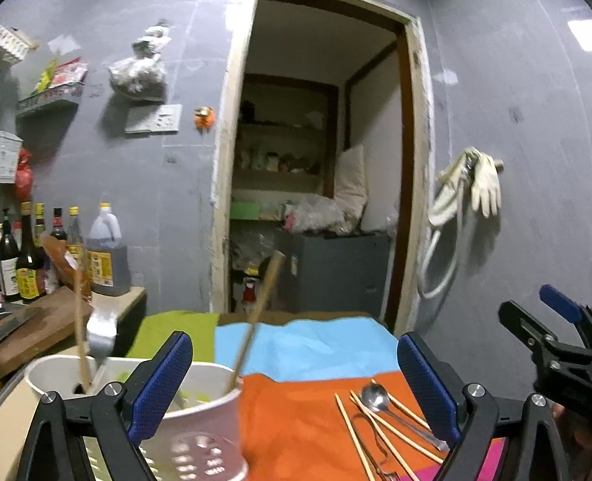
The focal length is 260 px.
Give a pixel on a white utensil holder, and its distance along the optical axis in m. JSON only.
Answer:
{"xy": [189, 434], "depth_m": 0.126}

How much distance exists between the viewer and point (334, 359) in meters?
0.395

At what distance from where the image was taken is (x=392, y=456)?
196mm

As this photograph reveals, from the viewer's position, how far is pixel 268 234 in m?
1.995

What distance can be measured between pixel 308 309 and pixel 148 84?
1115 mm

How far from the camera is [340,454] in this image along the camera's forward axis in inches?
8.07

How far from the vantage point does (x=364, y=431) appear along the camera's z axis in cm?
24.1

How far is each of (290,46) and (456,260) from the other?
6.098 ft

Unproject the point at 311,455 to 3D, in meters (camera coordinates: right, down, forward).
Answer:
(0.017, 0.223, 0.204)

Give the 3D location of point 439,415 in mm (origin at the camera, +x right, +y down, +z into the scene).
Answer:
(47, 55, 61)

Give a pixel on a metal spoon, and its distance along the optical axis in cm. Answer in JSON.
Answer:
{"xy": [376, 399], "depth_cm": 29.2}

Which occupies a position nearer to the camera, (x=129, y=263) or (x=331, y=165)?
(x=129, y=263)

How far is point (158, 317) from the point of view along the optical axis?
47.1cm

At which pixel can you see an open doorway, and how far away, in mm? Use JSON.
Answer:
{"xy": [317, 178], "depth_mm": 2102}

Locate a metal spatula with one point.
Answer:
[101,334]

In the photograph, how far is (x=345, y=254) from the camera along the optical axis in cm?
123.0

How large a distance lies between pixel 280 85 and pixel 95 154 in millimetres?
1702

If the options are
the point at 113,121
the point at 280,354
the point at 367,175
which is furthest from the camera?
the point at 367,175

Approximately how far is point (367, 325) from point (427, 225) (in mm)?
548

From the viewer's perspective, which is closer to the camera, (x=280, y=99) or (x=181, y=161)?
(x=181, y=161)

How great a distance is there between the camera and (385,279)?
4.379ft
